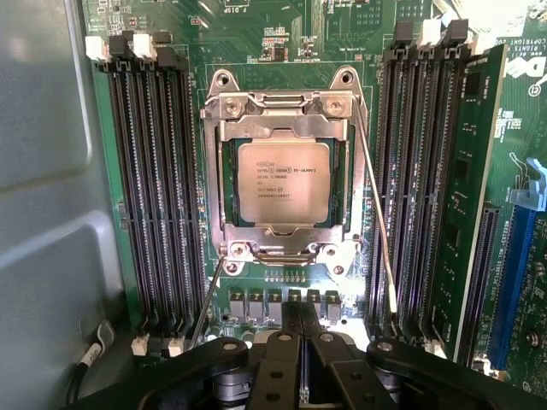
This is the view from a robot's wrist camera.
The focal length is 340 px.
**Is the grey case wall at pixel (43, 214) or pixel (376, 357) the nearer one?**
The nearer one is pixel (376, 357).

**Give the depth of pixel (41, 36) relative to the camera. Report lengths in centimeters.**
The camera is 13.1cm from pixel (41, 36).

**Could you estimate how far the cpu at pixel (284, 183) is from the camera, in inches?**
The cpu at pixel (284, 183) sits about 6.2in away.

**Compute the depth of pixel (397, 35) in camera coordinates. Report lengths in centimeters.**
12.8cm or so.

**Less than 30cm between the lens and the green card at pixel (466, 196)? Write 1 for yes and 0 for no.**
1

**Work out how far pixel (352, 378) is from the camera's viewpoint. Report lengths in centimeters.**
Its depth is about 8.0cm.

